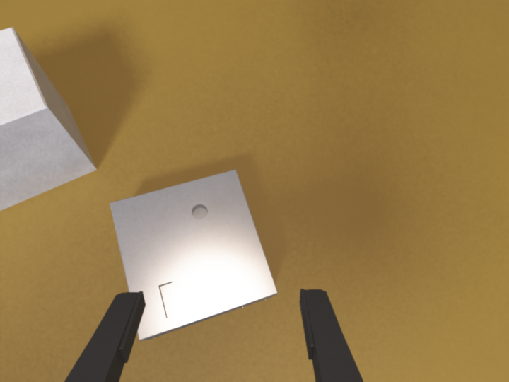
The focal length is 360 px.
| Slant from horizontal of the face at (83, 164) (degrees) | 90 |
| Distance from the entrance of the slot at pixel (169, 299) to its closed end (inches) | 0.2 |
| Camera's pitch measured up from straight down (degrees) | 21 |
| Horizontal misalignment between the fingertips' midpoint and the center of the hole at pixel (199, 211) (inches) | 1.9 |
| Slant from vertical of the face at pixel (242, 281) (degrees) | 90 |
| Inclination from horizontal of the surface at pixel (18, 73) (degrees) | 0 |
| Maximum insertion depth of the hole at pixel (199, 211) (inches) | 0.2 |
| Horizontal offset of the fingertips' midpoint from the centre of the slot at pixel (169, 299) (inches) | 1.0 |
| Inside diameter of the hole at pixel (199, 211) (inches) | 0.3 |
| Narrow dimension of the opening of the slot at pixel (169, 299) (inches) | 0.3 |
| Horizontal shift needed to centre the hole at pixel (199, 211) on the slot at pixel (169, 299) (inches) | 1.8 |
